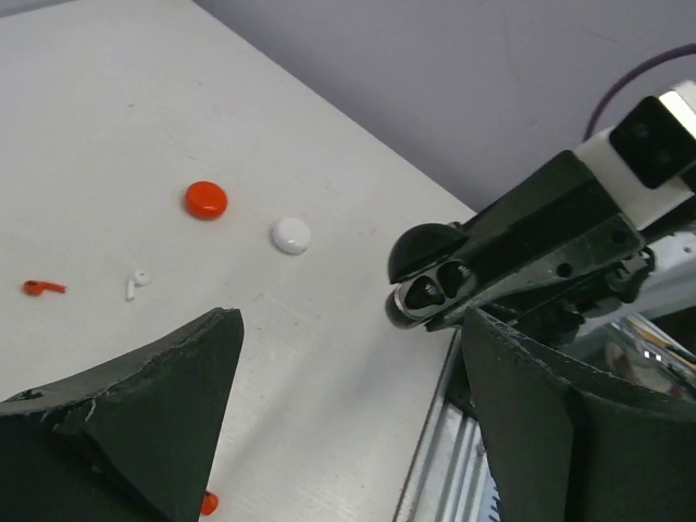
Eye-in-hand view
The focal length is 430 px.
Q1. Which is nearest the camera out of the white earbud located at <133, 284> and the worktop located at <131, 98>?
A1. white earbud

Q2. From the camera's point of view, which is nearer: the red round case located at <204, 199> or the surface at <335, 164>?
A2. red round case located at <204, 199>

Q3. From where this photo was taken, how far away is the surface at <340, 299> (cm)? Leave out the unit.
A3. 52.5

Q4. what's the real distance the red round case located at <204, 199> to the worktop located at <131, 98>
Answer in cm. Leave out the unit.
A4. 18.9

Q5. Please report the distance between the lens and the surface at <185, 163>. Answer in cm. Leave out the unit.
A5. 52.8

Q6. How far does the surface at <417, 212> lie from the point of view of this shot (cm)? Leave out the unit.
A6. 68.3

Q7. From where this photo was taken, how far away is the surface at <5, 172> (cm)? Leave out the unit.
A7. 42.2

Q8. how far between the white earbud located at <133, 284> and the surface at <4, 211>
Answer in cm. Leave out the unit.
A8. 13.6

